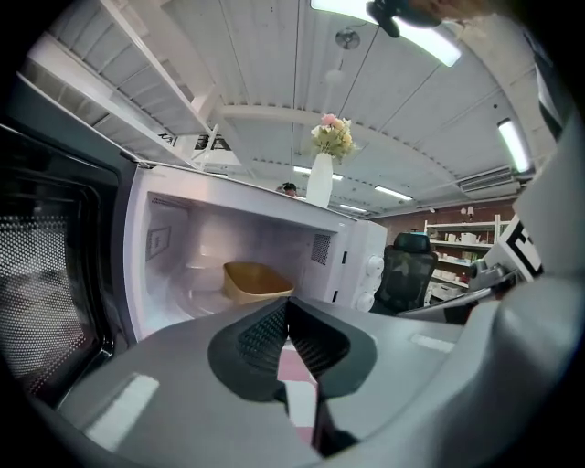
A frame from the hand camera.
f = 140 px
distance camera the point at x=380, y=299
approximately 111.6cm
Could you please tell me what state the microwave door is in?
It is wide open.
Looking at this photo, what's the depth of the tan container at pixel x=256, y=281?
approximately 33.8cm
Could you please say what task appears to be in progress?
The gripper appears to be putting a tan container into a microwave or taking it out.
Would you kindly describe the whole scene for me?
A gripper points toward a white microwave with a tan container inside, and a white vase of pale flowers stands above it. In the background there are a dark office chair and shelves holding various items. Bright strip lights hang from a white ceiling overhead.
